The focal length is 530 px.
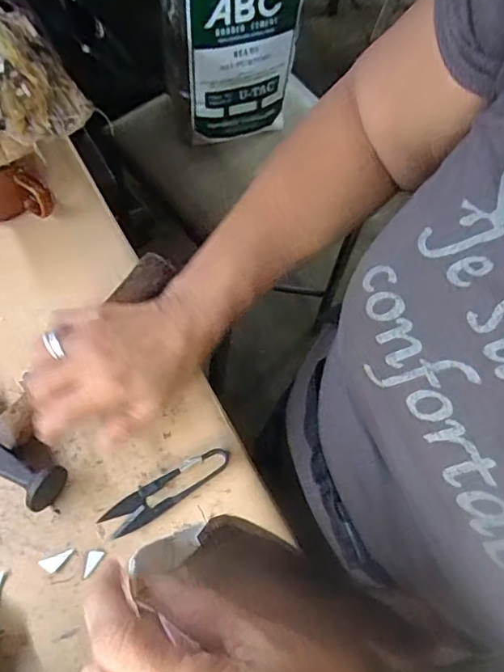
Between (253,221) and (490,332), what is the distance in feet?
0.59

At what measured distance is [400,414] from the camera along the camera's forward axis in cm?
25.0

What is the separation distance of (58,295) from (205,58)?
0.41 metres

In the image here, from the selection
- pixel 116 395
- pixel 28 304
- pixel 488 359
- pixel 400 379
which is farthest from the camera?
pixel 28 304

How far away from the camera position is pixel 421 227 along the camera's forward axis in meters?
0.26

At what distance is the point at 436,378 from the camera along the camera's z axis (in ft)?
0.77

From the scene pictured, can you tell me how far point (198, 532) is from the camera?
209 millimetres

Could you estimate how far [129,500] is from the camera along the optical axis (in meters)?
0.36

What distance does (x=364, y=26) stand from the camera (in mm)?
1816

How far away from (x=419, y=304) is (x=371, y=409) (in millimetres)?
59

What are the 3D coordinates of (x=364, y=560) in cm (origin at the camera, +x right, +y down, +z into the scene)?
(6.9, 13.8, 30.8)

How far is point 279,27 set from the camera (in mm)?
705

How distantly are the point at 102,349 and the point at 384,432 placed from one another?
175mm

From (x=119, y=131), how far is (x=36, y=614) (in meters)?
0.66

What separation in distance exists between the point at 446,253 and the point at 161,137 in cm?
64.3

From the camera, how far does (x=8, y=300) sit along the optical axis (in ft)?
1.38

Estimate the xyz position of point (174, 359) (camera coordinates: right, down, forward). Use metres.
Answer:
(-0.049, 0.016, 0.332)

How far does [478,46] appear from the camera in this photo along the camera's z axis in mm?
258

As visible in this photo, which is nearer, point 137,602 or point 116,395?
point 137,602

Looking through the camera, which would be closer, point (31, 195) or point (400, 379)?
point (400, 379)

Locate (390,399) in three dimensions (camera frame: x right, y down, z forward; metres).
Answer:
(0.066, 0.031, 0.254)

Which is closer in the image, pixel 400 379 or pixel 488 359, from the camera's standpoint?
pixel 488 359

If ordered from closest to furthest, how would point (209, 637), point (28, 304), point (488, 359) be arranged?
point (209, 637) < point (488, 359) < point (28, 304)
